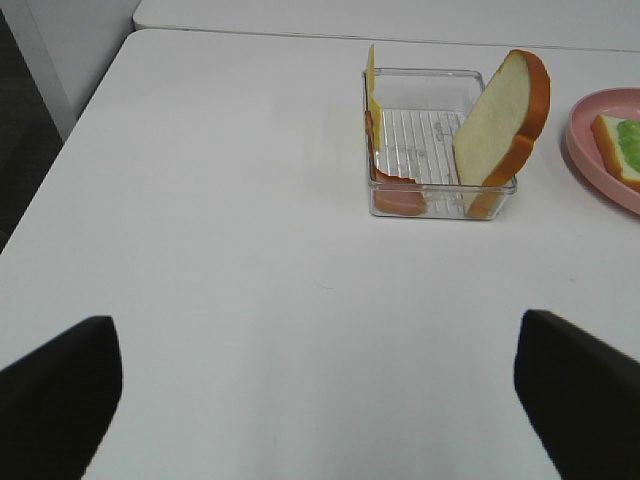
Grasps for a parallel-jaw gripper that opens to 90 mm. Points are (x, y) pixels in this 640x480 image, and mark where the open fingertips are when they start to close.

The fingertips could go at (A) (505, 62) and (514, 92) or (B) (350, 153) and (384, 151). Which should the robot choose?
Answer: B

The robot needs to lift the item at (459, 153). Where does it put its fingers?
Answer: [[477, 77], [552, 84]]

